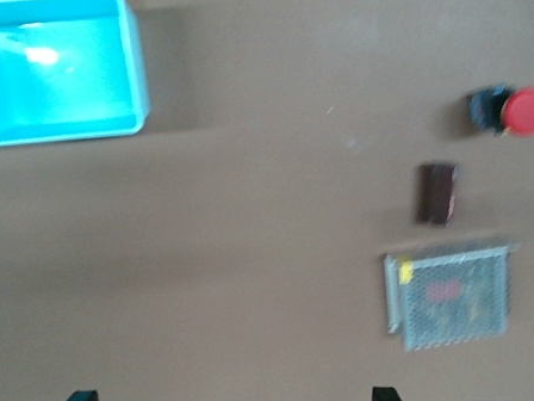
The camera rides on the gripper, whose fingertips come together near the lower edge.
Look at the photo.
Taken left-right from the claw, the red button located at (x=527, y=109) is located 23cm to the right.
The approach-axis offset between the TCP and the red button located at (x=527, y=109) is 23cm.
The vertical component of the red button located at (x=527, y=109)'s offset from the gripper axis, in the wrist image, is 14cm up.
